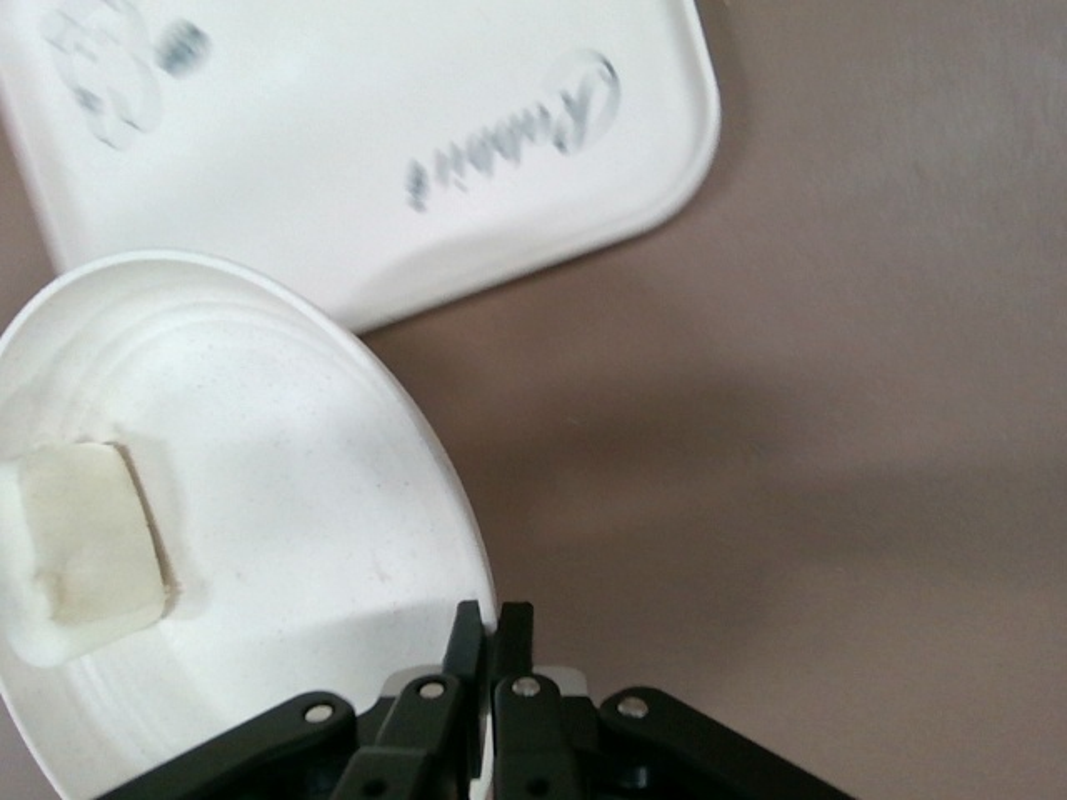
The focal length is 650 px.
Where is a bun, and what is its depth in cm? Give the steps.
Pixel: (75, 550)
Opposite edges: (84, 444), (84, 654)
Span in pixels = 654 − 444 = 210 px
Actual span ≈ 5.9 cm
Distance from the camera = focal length × actual span ÷ span in pixels = 650 × 5.9 ÷ 210 = 18.3 cm
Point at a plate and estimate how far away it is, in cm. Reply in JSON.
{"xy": [285, 484], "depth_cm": 17.8}
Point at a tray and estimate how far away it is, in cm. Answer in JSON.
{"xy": [382, 152], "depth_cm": 24.0}
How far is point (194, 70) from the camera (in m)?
0.27
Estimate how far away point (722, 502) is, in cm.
21.8
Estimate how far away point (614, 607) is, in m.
0.24
